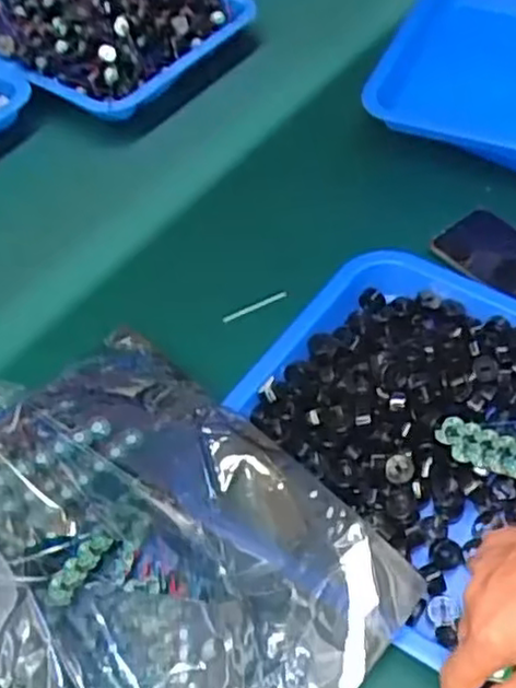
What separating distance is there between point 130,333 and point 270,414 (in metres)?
0.148

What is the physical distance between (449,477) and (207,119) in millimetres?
510

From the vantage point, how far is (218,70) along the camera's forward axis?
32.82 inches

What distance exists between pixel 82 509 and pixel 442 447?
251 millimetres

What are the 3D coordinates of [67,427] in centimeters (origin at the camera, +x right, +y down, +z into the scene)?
(-13.0, 5.9, 53.6)

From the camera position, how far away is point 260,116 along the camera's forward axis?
0.907 metres

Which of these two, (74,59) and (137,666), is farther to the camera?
(74,59)

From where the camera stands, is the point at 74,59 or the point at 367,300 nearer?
the point at 367,300

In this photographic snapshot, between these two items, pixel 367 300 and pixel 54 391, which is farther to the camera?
pixel 367 300

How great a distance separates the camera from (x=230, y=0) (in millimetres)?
833

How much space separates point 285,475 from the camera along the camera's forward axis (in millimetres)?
489

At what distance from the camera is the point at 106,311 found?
2.122ft

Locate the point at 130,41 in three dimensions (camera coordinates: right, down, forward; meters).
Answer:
(-0.125, -0.301, 0.827)

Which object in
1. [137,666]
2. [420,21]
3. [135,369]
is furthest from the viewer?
[420,21]

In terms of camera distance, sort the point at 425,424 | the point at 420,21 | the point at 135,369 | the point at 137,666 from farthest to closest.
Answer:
the point at 420,21, the point at 135,369, the point at 425,424, the point at 137,666

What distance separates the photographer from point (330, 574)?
17.42 inches

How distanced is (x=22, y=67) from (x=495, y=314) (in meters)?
0.530

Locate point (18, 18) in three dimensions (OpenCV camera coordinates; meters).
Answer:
(-0.243, -0.331, 0.860)

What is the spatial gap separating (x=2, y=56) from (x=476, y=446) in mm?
619

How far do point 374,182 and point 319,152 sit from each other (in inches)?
2.54

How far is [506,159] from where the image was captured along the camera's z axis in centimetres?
71.4

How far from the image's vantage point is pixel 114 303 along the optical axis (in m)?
0.653

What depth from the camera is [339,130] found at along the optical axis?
30.80 inches
